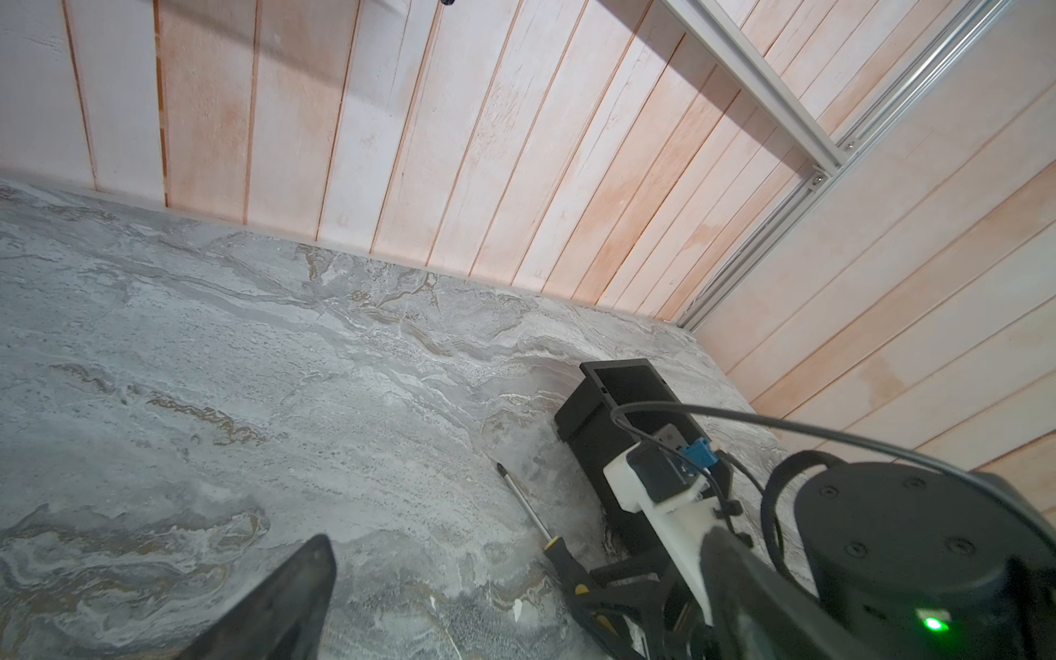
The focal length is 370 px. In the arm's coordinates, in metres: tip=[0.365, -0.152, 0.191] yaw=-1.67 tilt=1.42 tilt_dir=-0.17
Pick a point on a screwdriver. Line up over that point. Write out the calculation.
Screwdriver: pixel (562, 557)
Going straight down, the gripper lands: below the image
Error right in the image ≈ 0.121 m
Error up in the image ≈ 0.089 m
Image right, in the arm's axes = (cos(yaw), sin(yaw)) = (cos(-1.67), sin(-1.67)) = (-0.099, -0.995)
Image up, in the arm's axes = (-sin(yaw), cos(yaw)) = (0.995, -0.099)
Move = error right × image right + error up × image up = 0.121 × (-0.099, -0.995) + 0.089 × (0.995, -0.099) = (0.077, -0.129) m
Target = tip + move = (0.365, -0.152) + (0.077, -0.129) = (0.442, -0.281) m
Distance to move = √(0.077² + (-0.129)²) = 0.150 m
Lined up already (within 0.02 m)? 0.150 ≥ 0.02, so no
